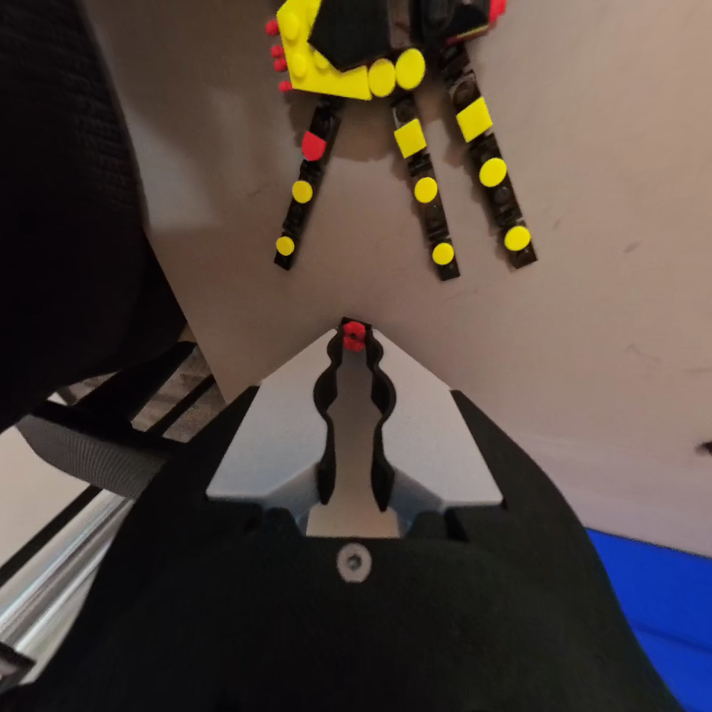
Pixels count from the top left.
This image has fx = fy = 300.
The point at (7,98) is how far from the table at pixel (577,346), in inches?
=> 9.5 inches
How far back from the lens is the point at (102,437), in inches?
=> 8.9 inches
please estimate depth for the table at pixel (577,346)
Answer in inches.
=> 5.1 inches
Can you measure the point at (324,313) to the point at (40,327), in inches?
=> 5.6 inches
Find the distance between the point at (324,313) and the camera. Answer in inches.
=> 6.4 inches
